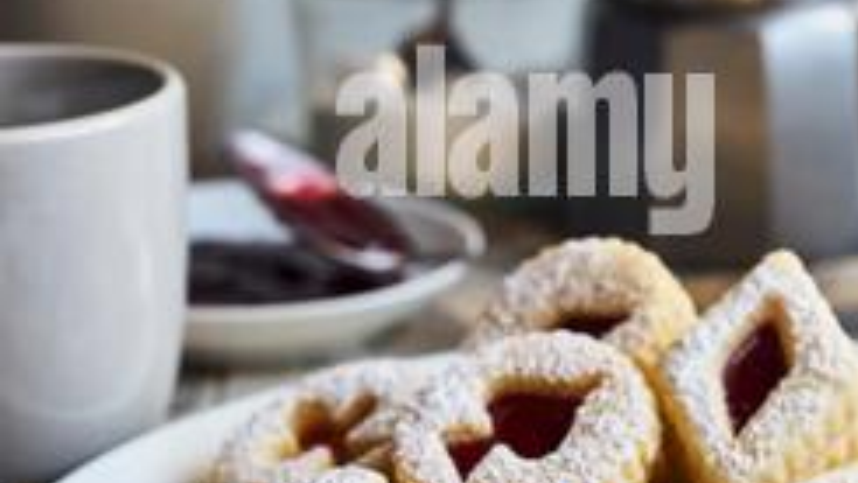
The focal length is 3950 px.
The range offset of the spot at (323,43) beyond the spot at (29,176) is 23.5 cm.
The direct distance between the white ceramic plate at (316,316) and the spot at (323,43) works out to 15.1 cm.
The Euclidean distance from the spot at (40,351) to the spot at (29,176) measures 4.0 cm.
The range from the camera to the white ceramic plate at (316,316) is 94.3 cm.
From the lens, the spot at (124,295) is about 86.5 cm away.
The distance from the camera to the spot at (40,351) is 85.5 cm.
